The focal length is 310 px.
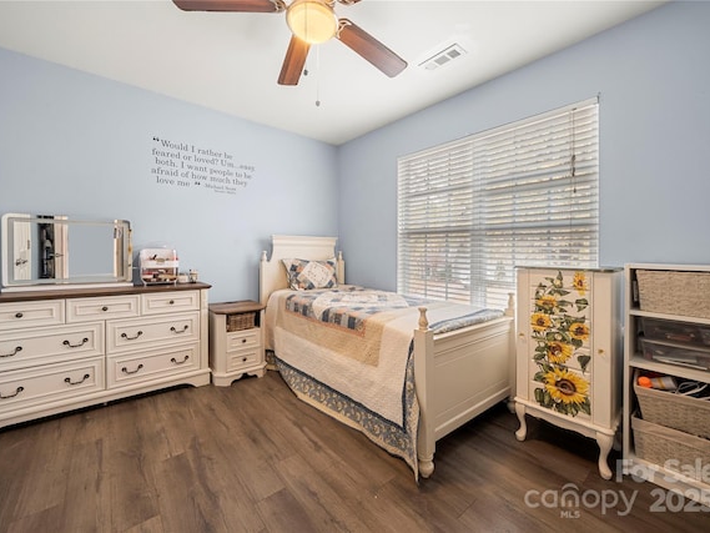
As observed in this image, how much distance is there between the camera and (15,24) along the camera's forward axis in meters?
1.92

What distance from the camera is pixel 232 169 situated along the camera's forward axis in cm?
319

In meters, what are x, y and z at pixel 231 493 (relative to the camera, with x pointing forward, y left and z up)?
(1.48, 0.59, -1.08)

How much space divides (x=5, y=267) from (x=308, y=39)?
8.39 feet

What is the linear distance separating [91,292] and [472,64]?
3169 millimetres

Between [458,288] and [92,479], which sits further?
[458,288]

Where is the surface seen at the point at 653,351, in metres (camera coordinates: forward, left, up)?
(1.67, -1.54, -0.44)

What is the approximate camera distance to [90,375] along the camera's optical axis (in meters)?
2.17

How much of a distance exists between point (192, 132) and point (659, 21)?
3.45 metres

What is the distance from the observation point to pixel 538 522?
136 cm

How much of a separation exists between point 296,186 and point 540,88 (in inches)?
98.1

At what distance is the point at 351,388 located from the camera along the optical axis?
202 cm

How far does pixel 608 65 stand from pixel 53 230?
3.97 metres

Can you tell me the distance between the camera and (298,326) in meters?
2.63

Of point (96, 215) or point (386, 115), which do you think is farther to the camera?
point (386, 115)

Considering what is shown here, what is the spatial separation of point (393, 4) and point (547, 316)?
78.6 inches

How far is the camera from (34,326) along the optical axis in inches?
77.5

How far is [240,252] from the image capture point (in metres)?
3.28

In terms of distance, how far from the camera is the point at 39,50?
2.17 metres

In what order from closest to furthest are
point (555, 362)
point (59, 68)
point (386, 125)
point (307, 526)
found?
point (307, 526)
point (555, 362)
point (59, 68)
point (386, 125)

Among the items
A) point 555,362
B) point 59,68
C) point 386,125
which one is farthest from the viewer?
point 386,125

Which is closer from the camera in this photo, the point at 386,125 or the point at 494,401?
the point at 494,401

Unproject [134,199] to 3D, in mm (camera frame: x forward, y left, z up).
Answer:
(2659, 1916, 582)
